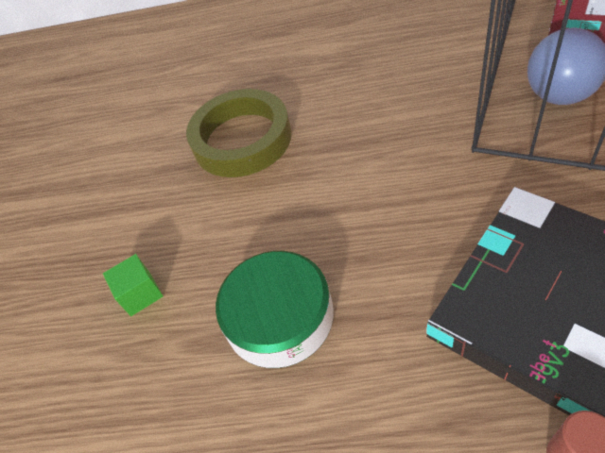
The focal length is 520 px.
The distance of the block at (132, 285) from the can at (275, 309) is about 12 centimeters.
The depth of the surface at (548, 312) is 35 centimeters.
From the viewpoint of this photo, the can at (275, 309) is 37 centimeters away.
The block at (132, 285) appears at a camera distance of 41 centimeters.
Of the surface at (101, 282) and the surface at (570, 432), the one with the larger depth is the surface at (101, 282).
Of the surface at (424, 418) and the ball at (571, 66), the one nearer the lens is the surface at (424, 418).
